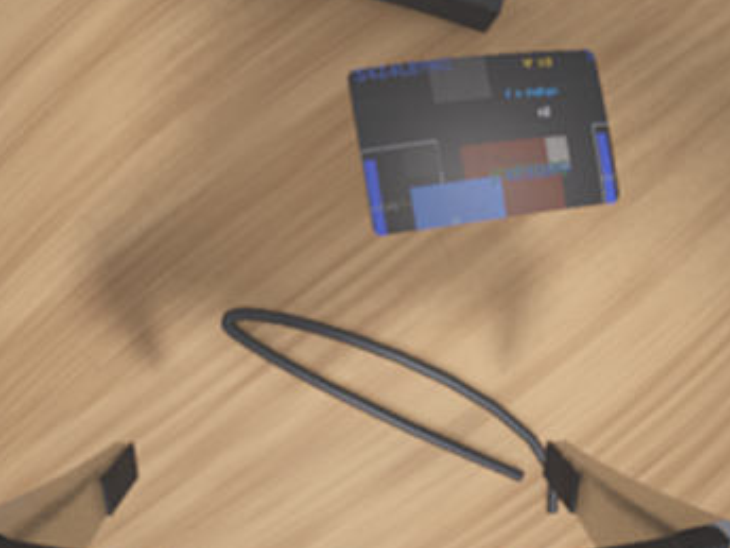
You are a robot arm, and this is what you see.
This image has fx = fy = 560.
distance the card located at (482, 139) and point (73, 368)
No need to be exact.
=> 0.16 m.
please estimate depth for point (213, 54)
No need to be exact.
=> 0.17 m.
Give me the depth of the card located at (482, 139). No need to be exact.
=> 0.17 m.
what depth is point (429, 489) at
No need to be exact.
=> 0.18 m.
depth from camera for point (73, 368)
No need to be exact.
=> 0.17 m.
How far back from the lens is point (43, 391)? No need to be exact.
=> 0.17 m.
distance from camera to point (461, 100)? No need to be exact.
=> 0.17 m.
